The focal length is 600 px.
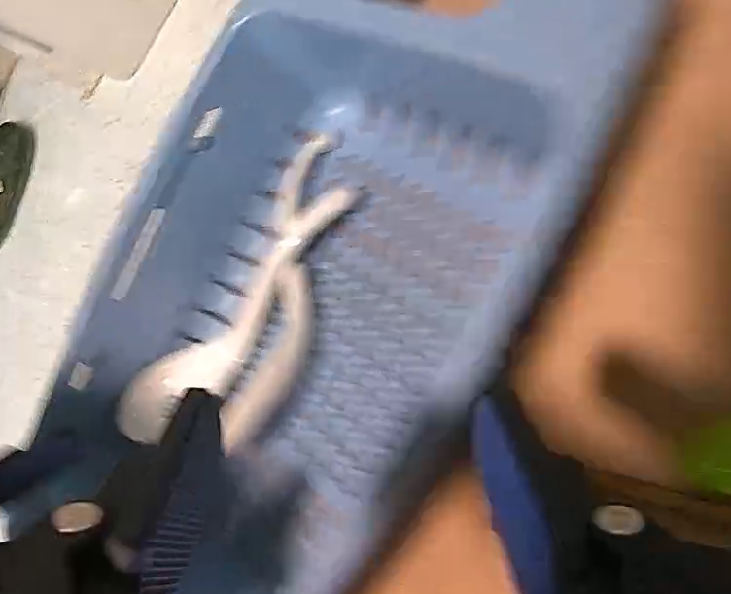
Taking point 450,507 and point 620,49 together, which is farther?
point 450,507

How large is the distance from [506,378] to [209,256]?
165mm

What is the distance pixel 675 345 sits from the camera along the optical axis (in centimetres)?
18.4

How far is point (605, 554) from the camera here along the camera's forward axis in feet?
0.233

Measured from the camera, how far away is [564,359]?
0.672ft

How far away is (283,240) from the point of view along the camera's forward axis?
0.928ft

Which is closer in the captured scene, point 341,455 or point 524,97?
point 524,97

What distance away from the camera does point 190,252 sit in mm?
291

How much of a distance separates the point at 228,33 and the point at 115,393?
19.2cm

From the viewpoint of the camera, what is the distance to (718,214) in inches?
7.16

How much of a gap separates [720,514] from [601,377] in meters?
0.065

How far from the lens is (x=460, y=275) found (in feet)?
0.820

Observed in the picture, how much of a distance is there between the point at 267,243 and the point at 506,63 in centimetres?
16.8

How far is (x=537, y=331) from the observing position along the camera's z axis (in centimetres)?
21.3

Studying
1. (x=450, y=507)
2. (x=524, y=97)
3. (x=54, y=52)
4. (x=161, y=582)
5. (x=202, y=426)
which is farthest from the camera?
(x=54, y=52)

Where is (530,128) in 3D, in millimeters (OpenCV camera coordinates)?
(60, -60, 204)

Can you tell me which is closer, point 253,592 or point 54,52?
point 253,592

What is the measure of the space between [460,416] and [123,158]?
0.340 metres

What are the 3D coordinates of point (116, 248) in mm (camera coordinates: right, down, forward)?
(-117, -21, 263)

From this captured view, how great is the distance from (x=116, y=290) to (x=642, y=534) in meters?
0.258

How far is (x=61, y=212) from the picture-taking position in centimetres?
44.0

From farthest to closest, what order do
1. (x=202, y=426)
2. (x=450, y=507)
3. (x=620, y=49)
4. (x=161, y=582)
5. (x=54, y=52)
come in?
(x=54, y=52) > (x=450, y=507) > (x=620, y=49) > (x=202, y=426) > (x=161, y=582)

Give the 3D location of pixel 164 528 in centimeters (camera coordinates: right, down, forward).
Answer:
(-3.0, 3.6, 8.3)
